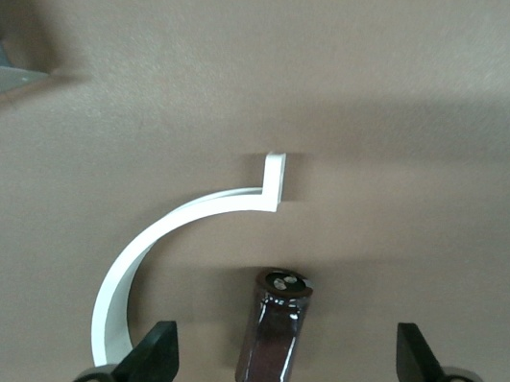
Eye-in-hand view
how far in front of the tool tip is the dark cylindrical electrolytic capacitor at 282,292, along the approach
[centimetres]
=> 1.7 cm
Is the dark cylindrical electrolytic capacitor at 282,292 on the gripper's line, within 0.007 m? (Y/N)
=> N
